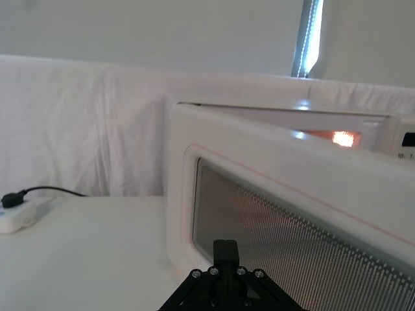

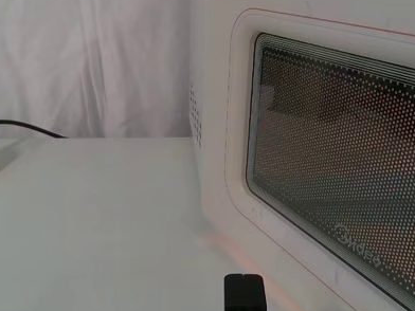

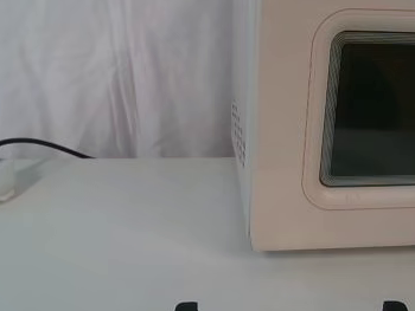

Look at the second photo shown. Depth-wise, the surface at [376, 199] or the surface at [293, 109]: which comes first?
surface at [376, 199]
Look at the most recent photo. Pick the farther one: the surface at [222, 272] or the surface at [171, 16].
surface at [171, 16]
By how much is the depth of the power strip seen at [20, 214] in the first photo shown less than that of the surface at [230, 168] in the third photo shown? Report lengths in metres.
0.139
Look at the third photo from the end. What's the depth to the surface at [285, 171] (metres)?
0.198
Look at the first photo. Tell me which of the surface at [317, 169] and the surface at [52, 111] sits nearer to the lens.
surface at [317, 169]
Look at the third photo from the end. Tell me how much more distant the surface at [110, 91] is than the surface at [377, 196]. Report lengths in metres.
0.460
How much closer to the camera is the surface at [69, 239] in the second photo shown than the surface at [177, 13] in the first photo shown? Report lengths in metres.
0.408
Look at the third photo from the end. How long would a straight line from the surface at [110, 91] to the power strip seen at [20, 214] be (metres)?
0.317
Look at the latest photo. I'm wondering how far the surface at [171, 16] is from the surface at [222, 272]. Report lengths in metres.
0.382
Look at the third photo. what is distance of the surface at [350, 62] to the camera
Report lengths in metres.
0.335
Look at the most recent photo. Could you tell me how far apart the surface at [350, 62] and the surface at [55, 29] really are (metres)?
0.447
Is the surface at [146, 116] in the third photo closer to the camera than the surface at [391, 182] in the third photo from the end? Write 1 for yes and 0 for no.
0
